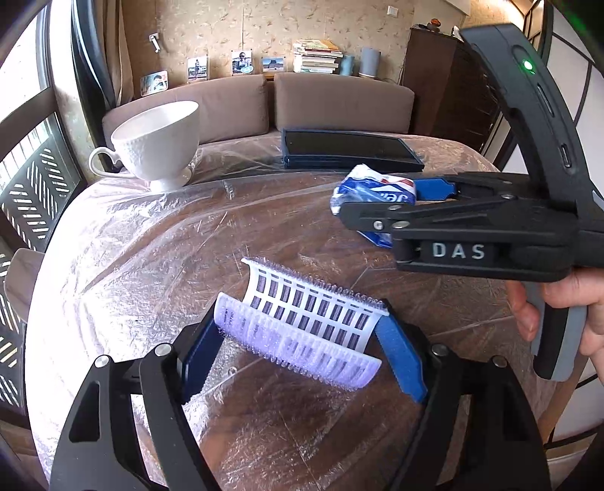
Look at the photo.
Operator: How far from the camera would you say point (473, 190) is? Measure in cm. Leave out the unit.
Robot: 12.5
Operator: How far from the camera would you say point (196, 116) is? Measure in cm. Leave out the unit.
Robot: 15.5
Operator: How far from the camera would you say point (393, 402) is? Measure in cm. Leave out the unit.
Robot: 9.7
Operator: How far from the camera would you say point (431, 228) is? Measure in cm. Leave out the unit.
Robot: 7.6
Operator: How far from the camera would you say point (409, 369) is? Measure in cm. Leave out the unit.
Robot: 6.8
